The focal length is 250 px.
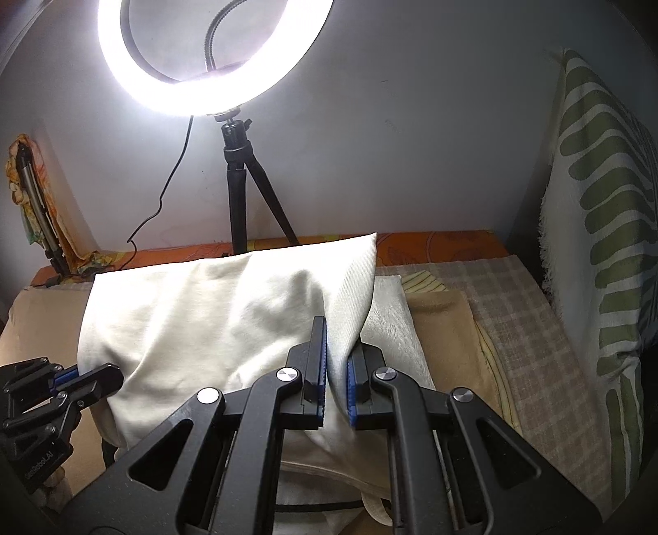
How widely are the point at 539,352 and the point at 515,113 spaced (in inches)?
12.68

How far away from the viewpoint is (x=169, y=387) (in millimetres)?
115

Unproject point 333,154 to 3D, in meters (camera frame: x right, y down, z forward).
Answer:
(0.002, -0.131, 0.298)

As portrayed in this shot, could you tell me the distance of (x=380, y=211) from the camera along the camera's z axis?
1.189 feet

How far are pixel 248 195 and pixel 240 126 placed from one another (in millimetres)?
127

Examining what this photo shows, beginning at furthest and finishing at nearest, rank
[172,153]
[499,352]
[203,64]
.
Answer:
[172,153]
[499,352]
[203,64]

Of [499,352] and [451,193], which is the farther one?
[451,193]

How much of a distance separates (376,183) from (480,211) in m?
0.190

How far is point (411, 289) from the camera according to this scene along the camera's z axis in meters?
0.308

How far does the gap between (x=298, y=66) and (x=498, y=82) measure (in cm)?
25.5

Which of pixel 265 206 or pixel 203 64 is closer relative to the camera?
pixel 203 64

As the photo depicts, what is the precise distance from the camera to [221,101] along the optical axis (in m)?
0.169

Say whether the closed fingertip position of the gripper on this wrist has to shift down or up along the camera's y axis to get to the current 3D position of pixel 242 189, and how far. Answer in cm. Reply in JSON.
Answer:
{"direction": "up", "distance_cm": 10.9}

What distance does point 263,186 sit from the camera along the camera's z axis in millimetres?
273

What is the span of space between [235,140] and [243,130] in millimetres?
14

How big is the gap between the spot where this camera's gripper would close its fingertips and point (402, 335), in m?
0.094

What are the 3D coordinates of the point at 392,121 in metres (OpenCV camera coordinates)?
(0.074, -0.167, 0.269)

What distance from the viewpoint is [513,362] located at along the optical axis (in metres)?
0.217

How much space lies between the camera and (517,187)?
1.071ft

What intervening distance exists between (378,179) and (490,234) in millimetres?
242

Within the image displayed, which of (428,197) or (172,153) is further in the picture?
(428,197)

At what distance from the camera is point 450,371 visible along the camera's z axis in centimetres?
22.3

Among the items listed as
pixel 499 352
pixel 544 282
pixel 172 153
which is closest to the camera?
pixel 499 352

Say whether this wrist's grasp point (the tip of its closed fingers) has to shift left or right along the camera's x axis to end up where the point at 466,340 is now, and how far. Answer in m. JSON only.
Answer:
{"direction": "right", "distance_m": 0.151}

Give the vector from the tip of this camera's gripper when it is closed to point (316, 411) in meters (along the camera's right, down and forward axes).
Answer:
(-0.006, 0.009, -0.064)

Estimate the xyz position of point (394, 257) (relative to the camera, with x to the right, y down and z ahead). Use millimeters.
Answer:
(90, -2, 357)

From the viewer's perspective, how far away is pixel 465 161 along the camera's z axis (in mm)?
303
